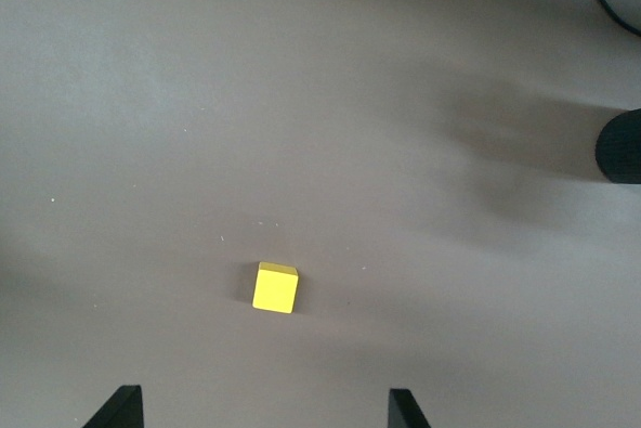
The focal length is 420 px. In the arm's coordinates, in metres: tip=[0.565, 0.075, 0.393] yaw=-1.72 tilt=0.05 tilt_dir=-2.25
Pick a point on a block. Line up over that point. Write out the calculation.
Block: pixel (276, 280)
Spot straight below the gripper: (274, 249)
Gap right in the picture: about 0.003 m
Gap up in the picture: about -0.031 m
Picture right, in the arm's axes = (cos(yaw), sin(yaw)) = (cos(-1.72), sin(-1.72)) = (-0.149, -0.989)
Picture up, in the arm's axes = (-sin(yaw), cos(yaw)) = (0.989, -0.149)
Move = gap right * picture right + gap up * picture up = 0.003 * (-0.149, -0.989) + (-0.031) * (0.989, -0.149) = (-0.031, 0.002) m
Goal = tip + move = (0.565, 0.075) + (-0.031, 0.002) = (0.534, 0.077) m
Distance to move = sqrt((-0.031)^2 + 0.002^2) = 0.031 m
Already lined up (within 0.02 m)? 0.031 >= 0.02, so no
